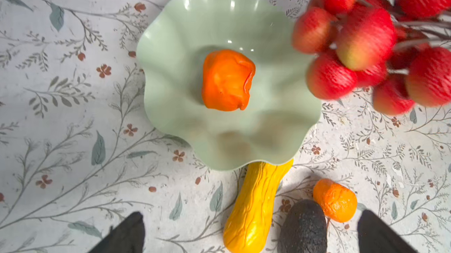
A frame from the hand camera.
Q1. lateral offset of the orange @ (336, 198) from the end effector's fingertips. A rough figure will do.
A1. 10 centimetres to the right

Q2. Is the tool tip left of the mint-green fruit bowl @ (208, 21)?
A2. no

Q3. What's the distance from my viewpoint to the mint-green fruit bowl @ (208, 21)? A rough figure will do.
A3. 31 centimetres

Q4. How far forward must the end effector still travel before its fingertips draw level with the orange @ (336, 198)? A rough figure will do.
A4. 12 centimetres

Q5. Before grasping, in my camera's picture, do I need to go up or down to point straight at the mint-green fruit bowl @ (208, 21)?
A5. up

